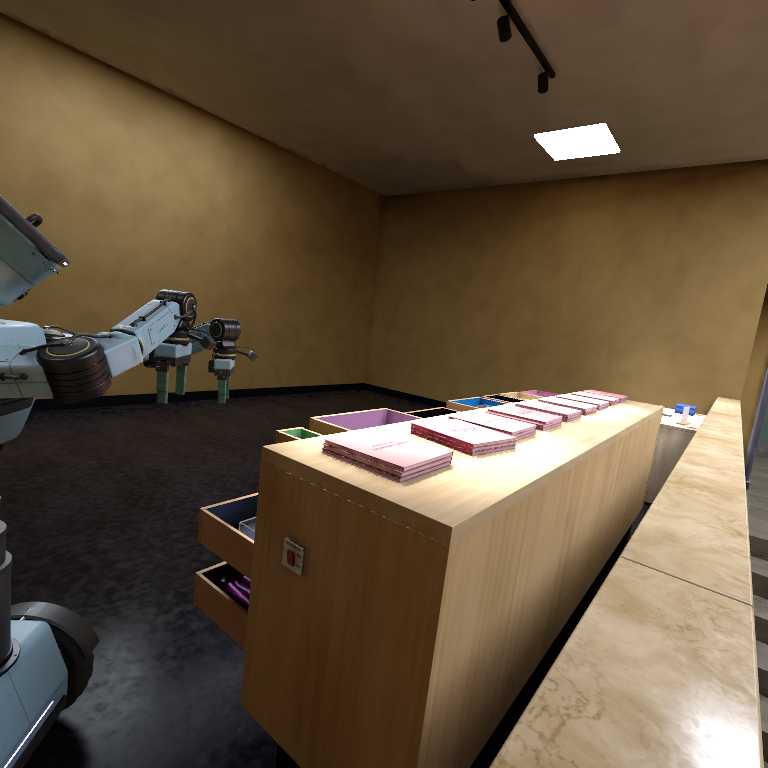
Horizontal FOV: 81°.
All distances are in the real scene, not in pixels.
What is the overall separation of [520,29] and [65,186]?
4.292 meters

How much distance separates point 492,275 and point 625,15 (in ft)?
12.741

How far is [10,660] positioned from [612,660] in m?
1.352

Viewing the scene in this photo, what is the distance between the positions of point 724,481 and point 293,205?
6282mm

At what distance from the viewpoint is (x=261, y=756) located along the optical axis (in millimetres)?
1320

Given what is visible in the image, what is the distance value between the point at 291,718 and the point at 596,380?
5774mm

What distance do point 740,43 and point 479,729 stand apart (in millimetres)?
4420

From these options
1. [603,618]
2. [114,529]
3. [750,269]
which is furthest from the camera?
[750,269]

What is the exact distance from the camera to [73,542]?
2.298m

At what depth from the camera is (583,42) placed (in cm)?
331.5

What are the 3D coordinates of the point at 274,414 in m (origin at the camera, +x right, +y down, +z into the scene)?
(-1.364, 0.380, 5.598)

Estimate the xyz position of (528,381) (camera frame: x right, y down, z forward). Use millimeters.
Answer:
(2093, -36, 6508)

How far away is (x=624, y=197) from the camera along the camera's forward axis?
5666mm

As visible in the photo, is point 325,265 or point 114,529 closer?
point 114,529

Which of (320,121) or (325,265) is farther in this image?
(325,265)

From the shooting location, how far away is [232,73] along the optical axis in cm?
437.3

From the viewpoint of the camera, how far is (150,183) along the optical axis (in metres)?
4.974

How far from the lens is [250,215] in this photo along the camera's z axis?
5.998 m

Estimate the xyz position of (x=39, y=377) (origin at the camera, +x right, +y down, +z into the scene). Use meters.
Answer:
(-0.574, -0.011, 0.749)

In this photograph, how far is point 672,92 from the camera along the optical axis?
12.495ft

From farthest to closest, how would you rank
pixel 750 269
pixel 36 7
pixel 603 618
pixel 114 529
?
pixel 750 269
pixel 36 7
pixel 114 529
pixel 603 618

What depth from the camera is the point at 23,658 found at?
1143mm

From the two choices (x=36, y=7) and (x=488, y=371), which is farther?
(x=488, y=371)
